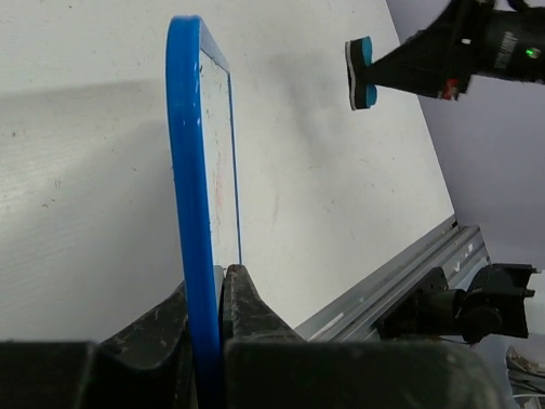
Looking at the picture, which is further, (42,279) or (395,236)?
(395,236)

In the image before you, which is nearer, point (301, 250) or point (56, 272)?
point (56, 272)

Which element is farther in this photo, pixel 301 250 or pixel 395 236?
pixel 395 236

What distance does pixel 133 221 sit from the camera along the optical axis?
0.341 meters

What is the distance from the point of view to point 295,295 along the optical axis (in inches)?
17.98

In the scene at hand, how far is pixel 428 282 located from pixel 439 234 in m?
0.117

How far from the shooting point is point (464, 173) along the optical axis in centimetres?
80.8

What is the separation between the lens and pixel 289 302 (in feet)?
1.470

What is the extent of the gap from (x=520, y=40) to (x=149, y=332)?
1.393 feet

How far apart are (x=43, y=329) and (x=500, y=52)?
0.439 meters

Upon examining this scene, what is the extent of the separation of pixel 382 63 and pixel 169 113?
1.398 feet

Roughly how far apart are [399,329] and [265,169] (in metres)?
0.293

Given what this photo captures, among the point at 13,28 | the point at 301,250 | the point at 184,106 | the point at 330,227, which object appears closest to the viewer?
the point at 184,106

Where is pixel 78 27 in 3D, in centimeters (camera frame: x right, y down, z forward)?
(-16.1, -14.7, 34.4)

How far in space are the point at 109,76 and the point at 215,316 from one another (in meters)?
0.328

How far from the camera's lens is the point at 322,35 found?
0.600 meters

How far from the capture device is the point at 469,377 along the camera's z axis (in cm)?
3.3

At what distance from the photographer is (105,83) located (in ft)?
1.148

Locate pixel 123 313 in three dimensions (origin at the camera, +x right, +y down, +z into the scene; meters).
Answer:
(-0.116, 0.085, 0.318)

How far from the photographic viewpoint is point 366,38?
0.461m

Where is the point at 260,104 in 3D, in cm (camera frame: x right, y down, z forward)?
(-1.5, -11.1, 48.1)

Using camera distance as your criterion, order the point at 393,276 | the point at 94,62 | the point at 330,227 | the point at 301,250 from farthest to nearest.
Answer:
the point at 393,276 → the point at 330,227 → the point at 301,250 → the point at 94,62

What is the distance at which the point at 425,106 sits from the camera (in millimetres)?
814
